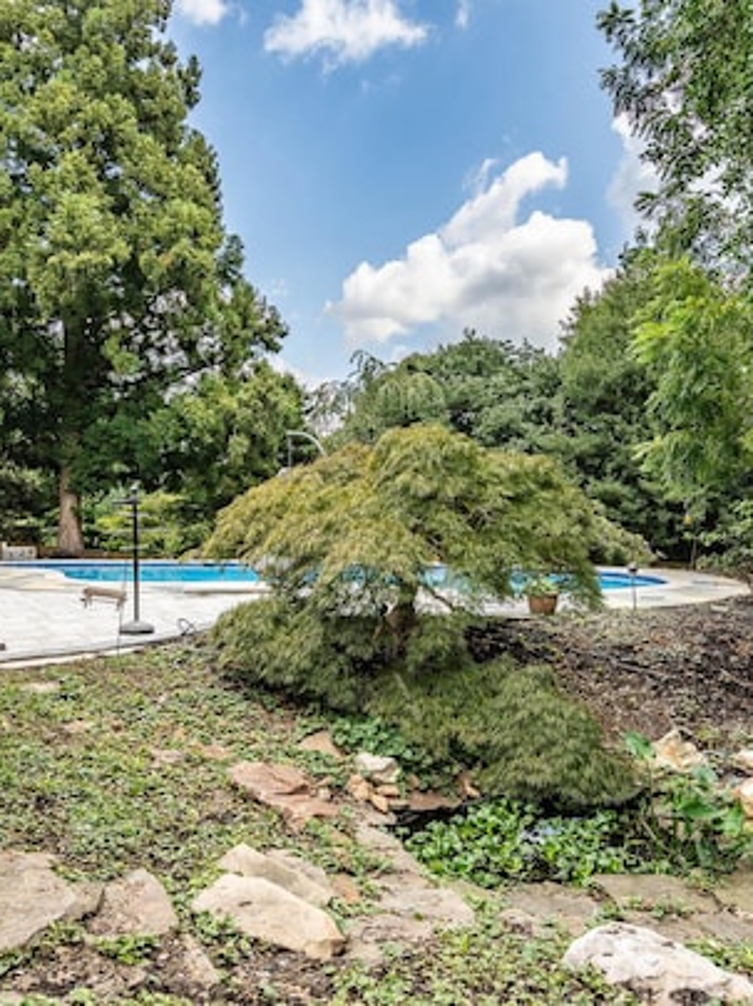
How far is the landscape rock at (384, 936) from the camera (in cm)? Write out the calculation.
Edges: (345, 952), (436, 930)
Physical size: about 33.8 cm
Size in pixels = sqrt((436 - 345)^2 + (952 - 930)^2) = 94 px
Focal length: about 770 px
Distance from the camera = focal length * physical size / size in pixels = 770 * 33.8 / 94 = 276.9 cm
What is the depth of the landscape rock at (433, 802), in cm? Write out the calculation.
Edges: (405, 803), (462, 802)
Physical size: about 34.3 cm
Size in pixels = sqrt((462 - 405)^2 + (803 - 802)^2) = 57 px
Distance from the camera = focal length * physical size / size in pixels = 770 * 34.3 / 57 = 463.4 cm
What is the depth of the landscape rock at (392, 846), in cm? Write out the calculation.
Edges: (362, 821), (415, 876)
Physical size: about 37.0 cm
Size in pixels = sqrt((415 - 362)^2 + (876 - 821)^2) = 76 px
Distance from the camera = focal length * physical size / size in pixels = 770 * 37.0 / 76 = 374.9 cm
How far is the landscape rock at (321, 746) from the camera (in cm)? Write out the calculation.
Edges: (297, 745), (344, 756)
Physical size: about 31.6 cm
Size in pixels = sqrt((344 - 297)^2 + (756 - 745)^2) = 48 px
Distance from the camera = focal length * physical size / size in pixels = 770 * 31.6 / 48 = 506.9 cm
